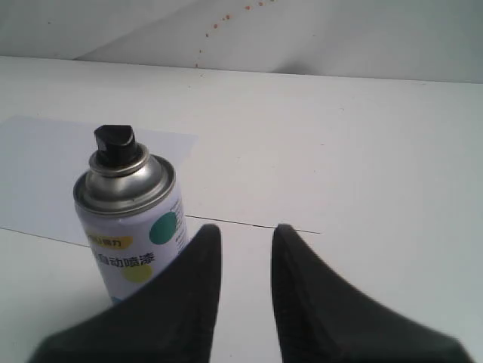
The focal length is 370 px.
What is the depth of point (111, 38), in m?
0.735
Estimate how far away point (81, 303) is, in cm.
30.8
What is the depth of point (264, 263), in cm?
33.4
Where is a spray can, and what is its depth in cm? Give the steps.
Position in the image: (132, 218)
Opposite edges: (82, 225), (178, 187)
Apparent span = √((178 - 82)² + (225 - 187)²) = 103 px
Physical span ≈ 5.7 cm
Distance = focal length · physical span / apparent span = 370 · 5.7 / 103 = 20.5 cm
